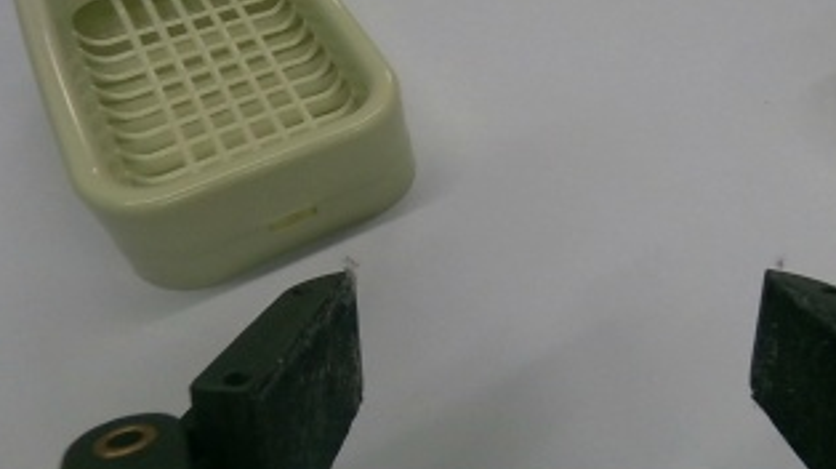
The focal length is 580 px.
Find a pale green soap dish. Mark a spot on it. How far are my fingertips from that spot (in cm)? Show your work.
Where the fingertips would meet: pixel (550, 307), depth: about 11.2 cm
Pale green soap dish: pixel (214, 73), depth: about 18.0 cm
Ahead = object depth - fingertip depth = 18.0 - 11.2 = 6.8 cm
Right of the fingertips: about -9.9 cm
Down from the fingertips: about -6.9 cm
Total distance = sqrt(ahead^2 + right^2 + down^2) = sqrt(6.8^2 + (-9.9)^2 + (-6.9)^2) = 13.9 cm
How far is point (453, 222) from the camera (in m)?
0.173
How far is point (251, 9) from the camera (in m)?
0.201
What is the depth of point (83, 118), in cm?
14.8
